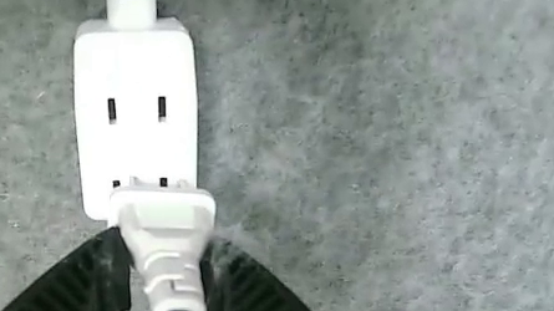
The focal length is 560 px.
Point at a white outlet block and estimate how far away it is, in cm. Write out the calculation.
Pixel: (135, 85)
Edges: (74, 107), (195, 102)
Apparent span = sqrt((195 - 74)^2 + (107 - 102)^2) = 121 px
Real span: about 3.0 cm
Distance = focal length * real span / apparent span = 560 * 3.0 / 121 = 13.9 cm
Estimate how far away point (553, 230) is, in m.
0.196
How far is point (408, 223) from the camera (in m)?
0.185
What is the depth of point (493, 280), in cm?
20.1
